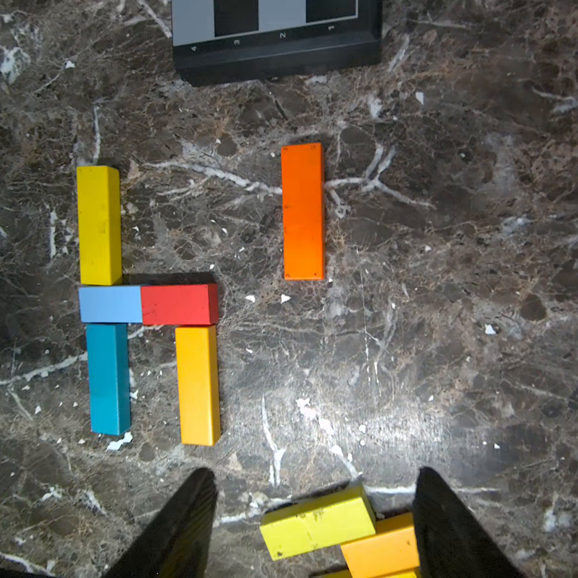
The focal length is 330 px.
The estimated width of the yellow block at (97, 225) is 34 mm.
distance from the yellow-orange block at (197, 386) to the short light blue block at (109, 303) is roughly 99 mm
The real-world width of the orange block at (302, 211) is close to 30 mm.
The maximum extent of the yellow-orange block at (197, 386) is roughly 90 mm.
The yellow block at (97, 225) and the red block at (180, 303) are 94 mm apart.
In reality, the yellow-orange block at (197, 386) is 33 mm wide.
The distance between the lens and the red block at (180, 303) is 259 mm.
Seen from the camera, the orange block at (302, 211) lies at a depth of 234 mm.
